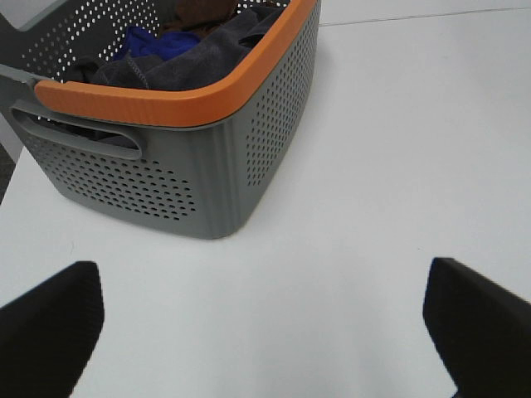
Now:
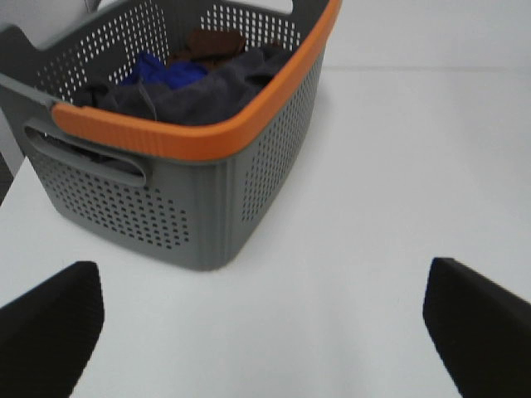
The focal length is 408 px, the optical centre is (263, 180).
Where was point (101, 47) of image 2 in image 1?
[87, 24]
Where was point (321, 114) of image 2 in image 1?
[322, 73]
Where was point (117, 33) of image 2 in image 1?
[102, 8]
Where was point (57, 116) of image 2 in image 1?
[40, 93]
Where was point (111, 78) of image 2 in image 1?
[101, 55]
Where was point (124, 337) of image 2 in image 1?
[140, 313]
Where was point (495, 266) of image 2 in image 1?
[515, 211]
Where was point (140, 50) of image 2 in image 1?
[128, 24]
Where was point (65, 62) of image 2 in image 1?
[50, 42]
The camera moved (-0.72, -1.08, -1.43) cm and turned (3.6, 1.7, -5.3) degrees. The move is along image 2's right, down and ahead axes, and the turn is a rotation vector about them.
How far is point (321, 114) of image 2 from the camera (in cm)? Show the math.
Same point in image 1: (322, 73)
Lens distortion: small
With the camera's turn undone = (322, 73) rotated by (-3.6, -1.7, 5.3) degrees = (317, 106)
Shift in y = 106 − 114 = -8 px, too small to triangulate
Depth ≈ 64.5 cm
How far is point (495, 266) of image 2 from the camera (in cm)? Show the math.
Same point in image 1: (515, 211)
Lens distortion: small
With the camera's turn undone = (515, 211) rotated by (-3.6, -1.7, 5.3) degrees = (496, 259)
Shift in y = 259 − 266 = -7 px, too small to triangulate
Depth ≈ 46.0 cm
